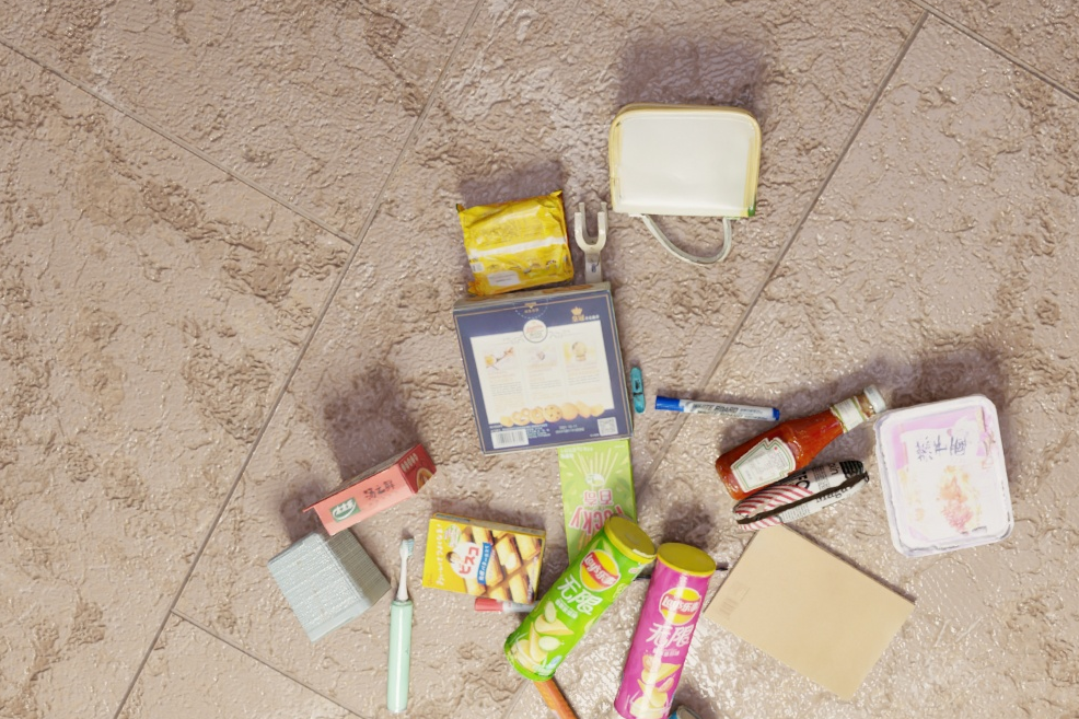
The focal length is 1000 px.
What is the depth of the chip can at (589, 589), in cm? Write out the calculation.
Edge pixels: (640, 527), (517, 670)
Physical size across the view ≈ 22.1 cm
Apparent size = √((640 - 517)² + (670 - 527)²) = 189 px
Distance from the camera = focal length · physical size / apparent size = 1000 · 22.1 / 189 = 116.9 cm
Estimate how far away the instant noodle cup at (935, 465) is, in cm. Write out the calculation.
Edge pixels: (930, 402), (957, 550)
Physical size across the view ≈ 17.2 cm
Apparent size = √((957 - 930)² + (550 - 402)²) = 150 px
Distance from the camera = focal length · physical size / apparent size = 1000 · 17.2 / 150 = 114.7 cm
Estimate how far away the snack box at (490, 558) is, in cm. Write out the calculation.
Edge pixels: (425, 549), (542, 568)
Physical size across the view ≈ 14.3 cm
Apparent size = √((542 - 425)² + (568 - 549)²) = 119 px
Distance from the camera = focal length · physical size / apparent size = 1000 · 14.3 / 119 = 120.2 cm
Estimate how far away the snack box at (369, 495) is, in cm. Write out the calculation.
Edge pixels: (320, 520), (432, 460)
Physical size across the view ≈ 14.7 cm
Apparent size = √((432 - 320)² + (520 - 460)²) = 127 px
Distance from the camera = focal length · physical size / apparent size = 1000 · 14.7 / 127 = 115.7 cm
